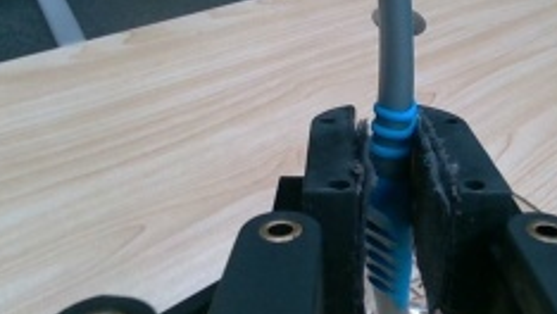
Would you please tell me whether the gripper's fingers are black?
Yes, they are black.
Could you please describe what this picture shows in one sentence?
A black two-fingered gripper holds a slim grey and blue object with a ribbed grip above a light wood-grain surface.
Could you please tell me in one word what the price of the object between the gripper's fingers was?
Unknown
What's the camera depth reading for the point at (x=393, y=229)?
I'd say 0.097 m.
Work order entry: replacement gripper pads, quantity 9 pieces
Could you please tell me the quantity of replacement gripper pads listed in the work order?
9 pieces
